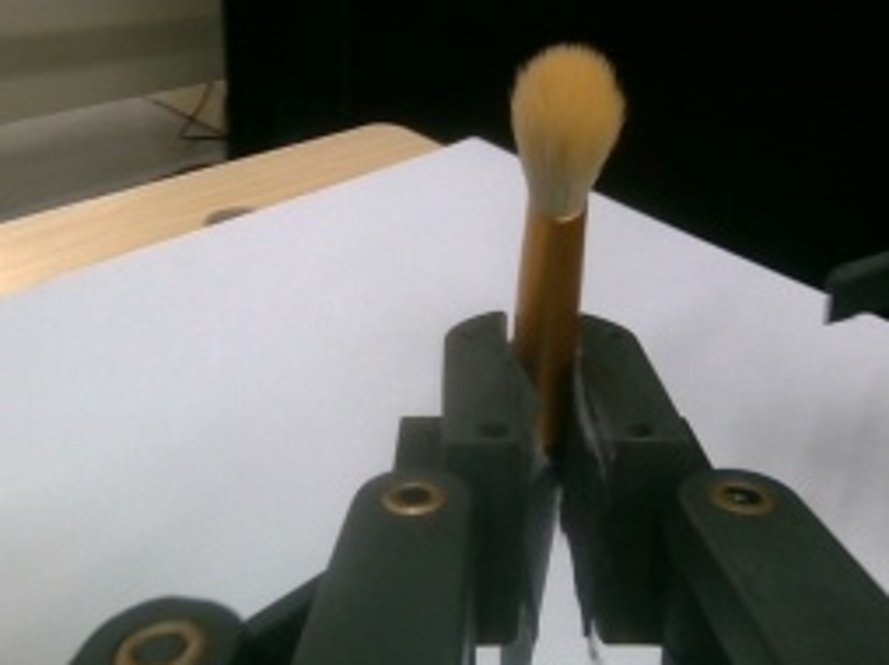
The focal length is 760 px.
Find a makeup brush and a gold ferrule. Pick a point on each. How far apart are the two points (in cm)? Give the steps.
Makeup brush: pixel (568, 96), depth: about 7.9 cm
Gold ferrule: pixel (547, 313), depth: about 9.1 cm
Difference in the image plane: about 2.2 cm
Depth difference = 9.1 - 7.9 = 1.2 cm
Total distance = sqrt(difference in the image plane^2 + depth difference^2) = sqrt(2.2^2 + 1.2^2) = 2.5 cm
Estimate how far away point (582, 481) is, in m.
0.087
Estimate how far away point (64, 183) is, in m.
1.738
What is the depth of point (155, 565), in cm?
27.8
